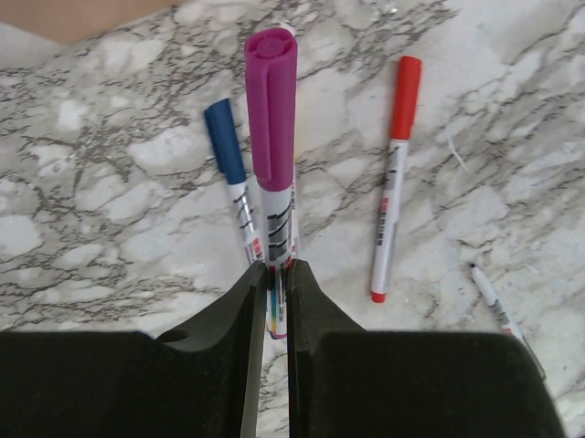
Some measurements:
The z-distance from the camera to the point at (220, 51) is 0.174 metres.
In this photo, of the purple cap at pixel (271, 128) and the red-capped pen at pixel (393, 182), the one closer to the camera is the purple cap.
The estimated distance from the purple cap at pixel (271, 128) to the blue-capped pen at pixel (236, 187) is 0.102 metres.
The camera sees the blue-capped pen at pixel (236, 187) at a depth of 0.185 metres.
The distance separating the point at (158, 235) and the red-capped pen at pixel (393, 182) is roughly 0.133 metres.
